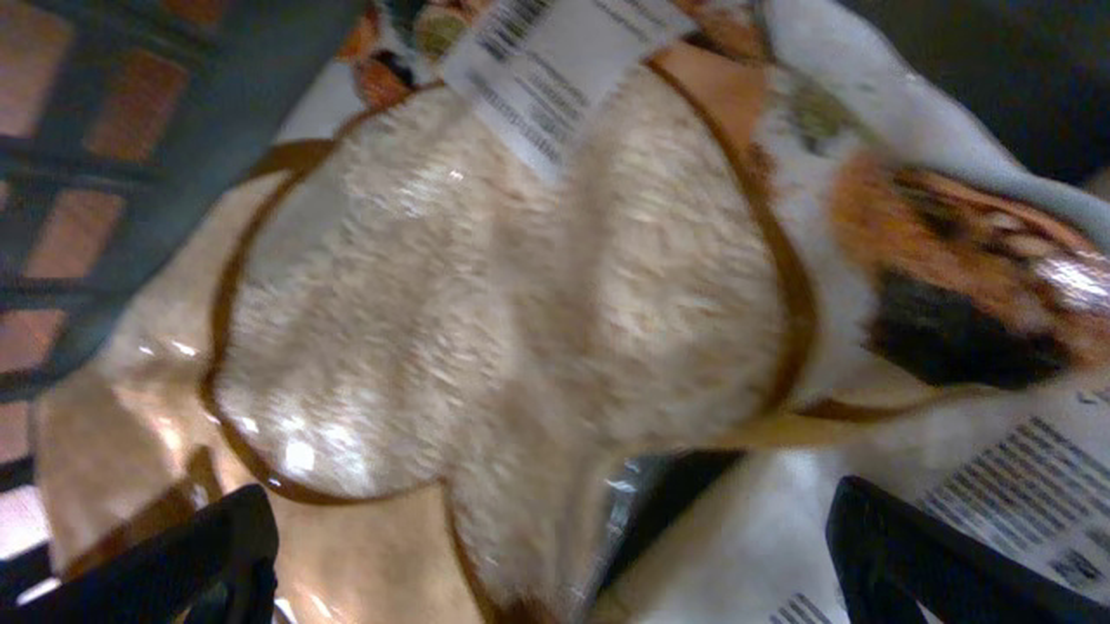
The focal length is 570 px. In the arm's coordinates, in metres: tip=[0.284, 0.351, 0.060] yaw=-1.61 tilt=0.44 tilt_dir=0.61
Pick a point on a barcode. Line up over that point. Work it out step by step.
Barcode: at (510, 25)
Spot straight below the gripper: (551, 512)
Error right in the image ≈ -0.020 m
Error up in the image ≈ 0.091 m
Image right, in the arm's axes = (cos(yaw), sin(yaw)) = (cos(-1.61), sin(-1.61)) = (-0.039, -0.999)
Image up, in the arm's axes = (-sin(yaw), cos(yaw)) = (0.999, -0.039)
Move = error right × image right + error up × image up = -0.020 × (-0.039, -0.999) + 0.091 × (0.999, -0.039) = (0.092, 0.016) m
Target = tip + move = (0.284, 0.351) + (0.092, 0.016) = (0.376, 0.367) m
Length of the move = √(0.092² + 0.016²) = 0.093 m
Lined up before moving (within 0.02 m)? 0.093 ≥ 0.02, so no
